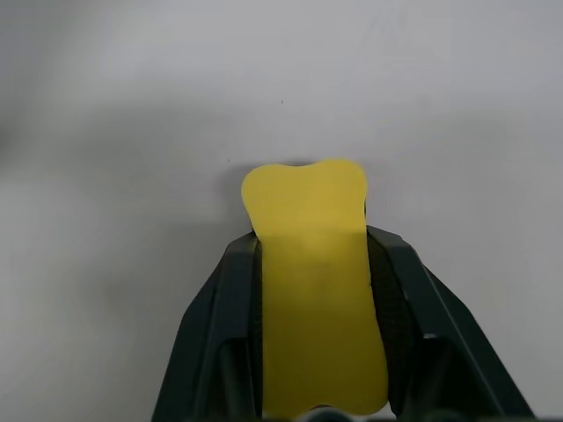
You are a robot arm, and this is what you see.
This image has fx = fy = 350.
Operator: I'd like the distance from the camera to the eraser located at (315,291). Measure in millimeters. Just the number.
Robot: 82
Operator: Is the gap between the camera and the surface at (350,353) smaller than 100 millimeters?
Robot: Yes
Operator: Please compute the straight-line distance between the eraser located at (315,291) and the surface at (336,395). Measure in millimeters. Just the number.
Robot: 22
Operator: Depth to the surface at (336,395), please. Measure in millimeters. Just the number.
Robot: 72
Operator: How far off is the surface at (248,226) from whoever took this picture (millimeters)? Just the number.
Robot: 119
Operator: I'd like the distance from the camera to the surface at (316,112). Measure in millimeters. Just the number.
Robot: 138
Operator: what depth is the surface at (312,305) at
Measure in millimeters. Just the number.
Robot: 81
